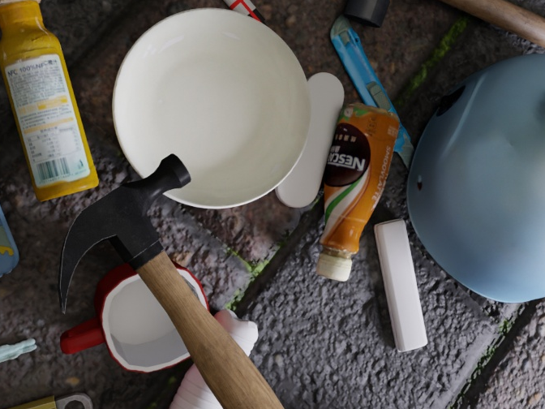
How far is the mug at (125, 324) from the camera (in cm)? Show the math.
Endpoints: (60, 347), (206, 297)
Real span ≈ 12.9 cm
Span in the image = √((206 − 60)² + (347 − 297)²) = 154 px
Focal length ≈ 740 px
Depth = focal length × real span ÷ span in the image = 740 × 12.9 ÷ 154 = 62.0 cm
